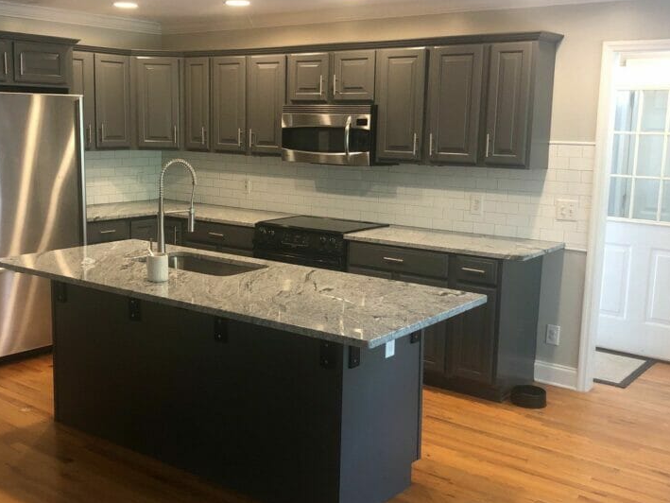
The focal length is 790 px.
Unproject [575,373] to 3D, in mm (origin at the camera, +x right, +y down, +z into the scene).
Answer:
(1456, 745, 4938)

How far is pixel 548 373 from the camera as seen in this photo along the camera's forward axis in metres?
5.03

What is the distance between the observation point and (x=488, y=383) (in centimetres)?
467

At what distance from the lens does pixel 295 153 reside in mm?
5495

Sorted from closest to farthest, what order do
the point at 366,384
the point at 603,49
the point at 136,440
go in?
the point at 366,384, the point at 136,440, the point at 603,49

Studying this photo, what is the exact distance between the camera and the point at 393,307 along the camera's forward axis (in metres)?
3.10

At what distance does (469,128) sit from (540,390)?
160cm

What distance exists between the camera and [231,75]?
5825mm

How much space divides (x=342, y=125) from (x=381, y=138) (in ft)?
0.90

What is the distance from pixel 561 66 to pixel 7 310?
3.77 meters

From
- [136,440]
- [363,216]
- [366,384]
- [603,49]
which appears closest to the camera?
[366,384]

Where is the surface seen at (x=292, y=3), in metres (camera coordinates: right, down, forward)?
(-0.28, -1.65, 5.27)

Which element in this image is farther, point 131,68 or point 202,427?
point 131,68

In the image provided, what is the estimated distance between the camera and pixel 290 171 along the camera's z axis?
6.06 meters

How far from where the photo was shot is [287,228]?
5.31 metres

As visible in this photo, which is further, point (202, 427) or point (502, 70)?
point (502, 70)

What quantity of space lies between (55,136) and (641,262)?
13.3 feet

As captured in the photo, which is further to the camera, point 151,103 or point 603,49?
point 151,103

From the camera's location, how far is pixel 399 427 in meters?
3.42

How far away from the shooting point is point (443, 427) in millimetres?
4254

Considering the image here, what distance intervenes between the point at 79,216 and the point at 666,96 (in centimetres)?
400

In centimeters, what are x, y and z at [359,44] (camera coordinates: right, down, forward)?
(16, -134, 515)

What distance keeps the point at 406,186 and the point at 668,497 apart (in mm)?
2613
